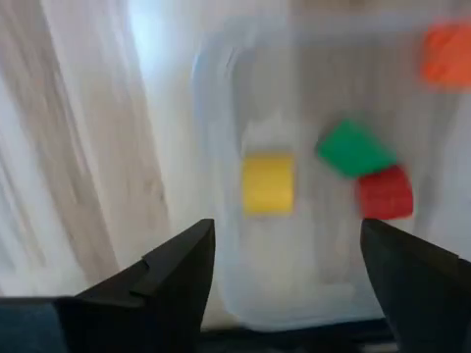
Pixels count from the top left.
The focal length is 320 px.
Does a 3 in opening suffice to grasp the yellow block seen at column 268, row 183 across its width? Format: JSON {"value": true}
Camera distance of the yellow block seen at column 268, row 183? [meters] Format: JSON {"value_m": 0.195}
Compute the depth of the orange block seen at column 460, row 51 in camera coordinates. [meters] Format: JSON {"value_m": 0.158}
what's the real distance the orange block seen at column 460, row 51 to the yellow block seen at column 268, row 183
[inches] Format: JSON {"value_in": 4.8}
